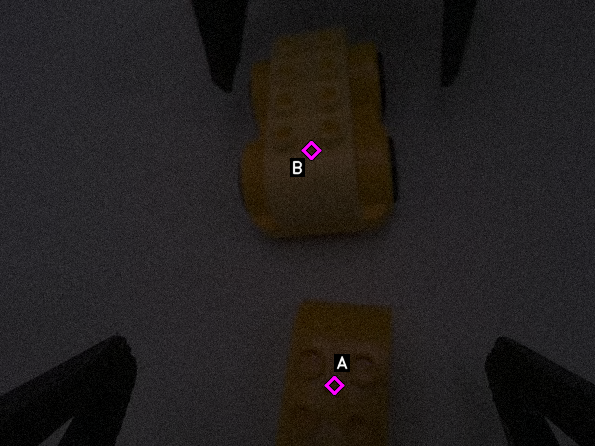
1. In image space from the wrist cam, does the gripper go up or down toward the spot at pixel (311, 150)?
Up
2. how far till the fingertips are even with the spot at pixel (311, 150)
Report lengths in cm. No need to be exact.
About 5 centimeters
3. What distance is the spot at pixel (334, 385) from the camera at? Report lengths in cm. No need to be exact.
About 11 centimeters
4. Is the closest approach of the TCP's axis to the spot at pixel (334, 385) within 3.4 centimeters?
Yep
